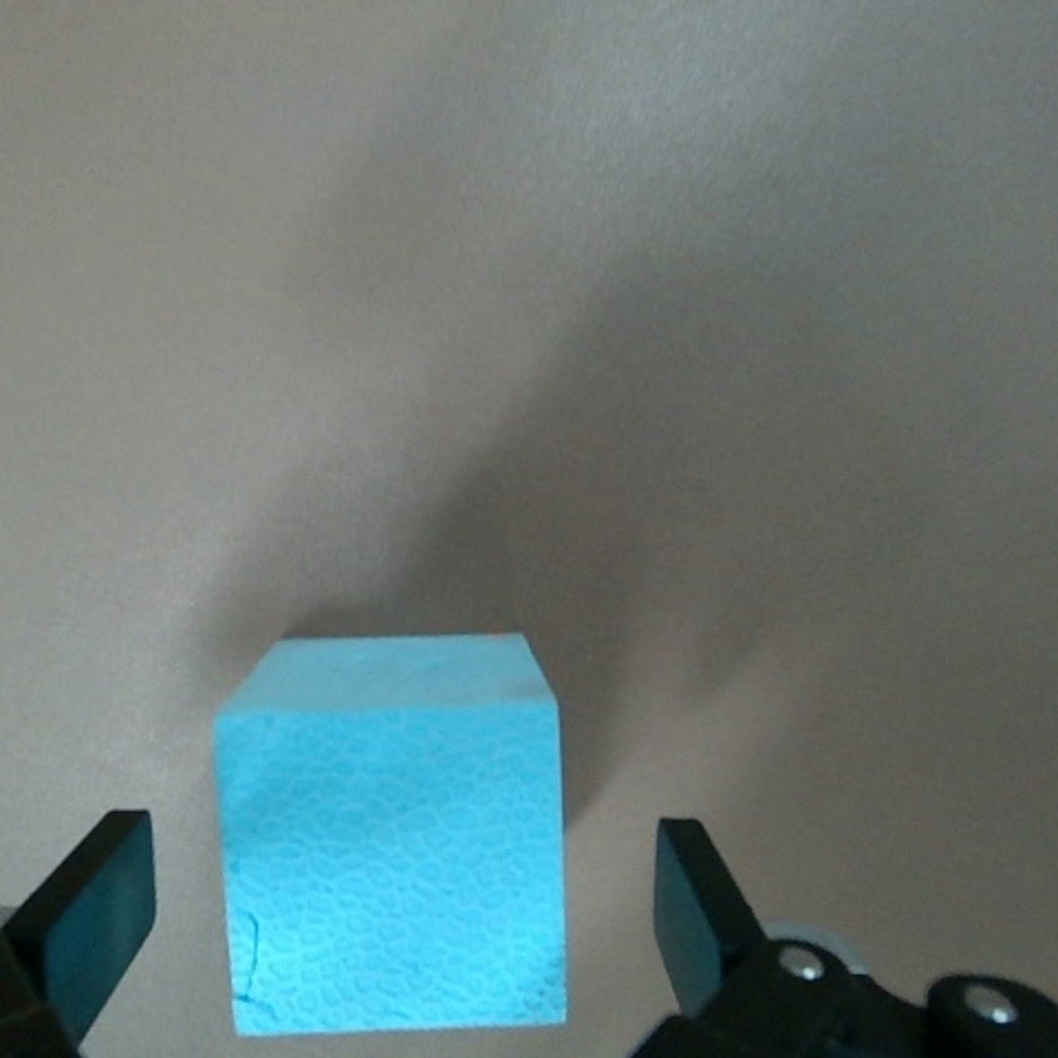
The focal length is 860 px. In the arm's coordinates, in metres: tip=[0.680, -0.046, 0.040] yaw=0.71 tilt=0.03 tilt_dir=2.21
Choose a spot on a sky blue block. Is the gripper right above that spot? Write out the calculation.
Sky blue block: at (391, 834)
Going straight down, the gripper lands at: (405, 861)
Offset right in the picture ~ 0.001 m
Offset up in the picture ~ 0.019 m
Picture right, in the arm's axes = (cos(yaw), sin(yaw)) = (cos(0.71), sin(0.71)) = (0.758, 0.652)
Picture up, in the arm's axes = (-sin(yaw), cos(yaw)) = (-0.652, 0.758)
Move = offset right * picture right + offset up * picture up = 0.001 * (0.758, 0.652) + 0.019 * (-0.652, 0.758) = (-0.012, 0.015) m
Goal = tip + move = (0.680, -0.046) + (-0.012, 0.015) = (0.668, -0.031) m
Length of the move = sqrt((-0.012)**2 + 0.015**2) = 0.019 m
Lined up (within 0.02 m)? 0.019 < 0.02, so yes
